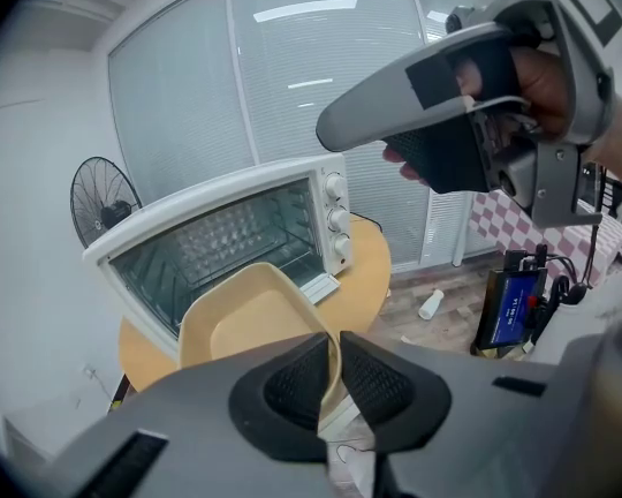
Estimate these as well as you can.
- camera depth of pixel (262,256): 20 inches.
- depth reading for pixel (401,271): 53 inches.
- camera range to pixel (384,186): 39 inches.
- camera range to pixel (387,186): 39 inches.
